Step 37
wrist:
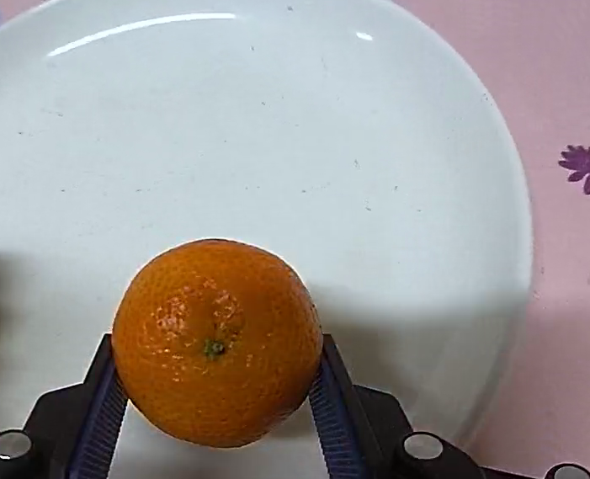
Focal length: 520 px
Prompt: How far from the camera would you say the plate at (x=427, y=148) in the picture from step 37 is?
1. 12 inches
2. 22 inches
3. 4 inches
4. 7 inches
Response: 4

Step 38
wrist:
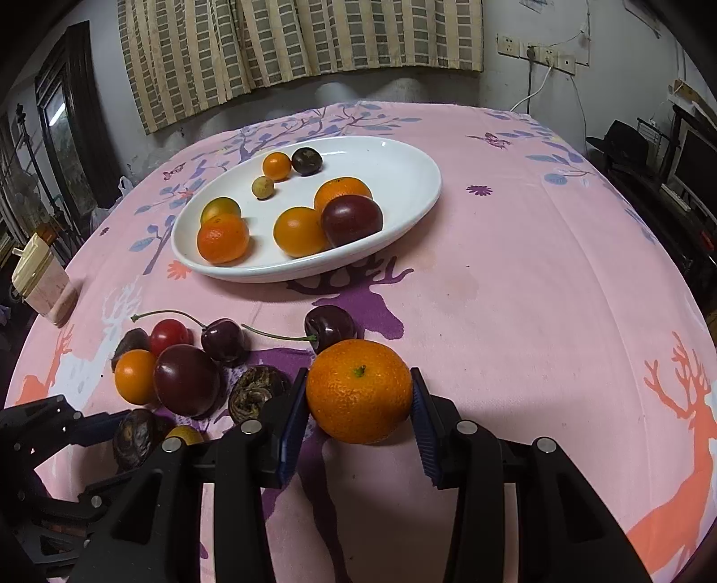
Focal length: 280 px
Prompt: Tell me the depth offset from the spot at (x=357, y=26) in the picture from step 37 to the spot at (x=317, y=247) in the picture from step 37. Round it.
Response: -1 inch

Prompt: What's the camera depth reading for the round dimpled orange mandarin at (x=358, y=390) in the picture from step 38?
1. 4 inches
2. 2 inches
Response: 1

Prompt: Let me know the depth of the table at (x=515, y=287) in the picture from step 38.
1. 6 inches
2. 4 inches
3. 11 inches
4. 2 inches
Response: 1

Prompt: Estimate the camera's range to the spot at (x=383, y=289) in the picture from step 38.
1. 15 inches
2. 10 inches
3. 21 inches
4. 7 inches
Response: 4

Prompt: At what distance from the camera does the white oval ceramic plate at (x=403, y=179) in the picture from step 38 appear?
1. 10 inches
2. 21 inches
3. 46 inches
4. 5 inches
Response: 1

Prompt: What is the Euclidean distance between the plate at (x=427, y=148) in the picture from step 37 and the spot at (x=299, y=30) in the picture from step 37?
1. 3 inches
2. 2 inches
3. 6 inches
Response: 1

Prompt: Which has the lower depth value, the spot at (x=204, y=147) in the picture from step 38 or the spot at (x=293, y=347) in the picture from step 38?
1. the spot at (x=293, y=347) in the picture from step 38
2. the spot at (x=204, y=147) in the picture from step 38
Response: 1

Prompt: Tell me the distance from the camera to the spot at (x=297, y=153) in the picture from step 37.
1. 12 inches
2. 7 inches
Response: 2

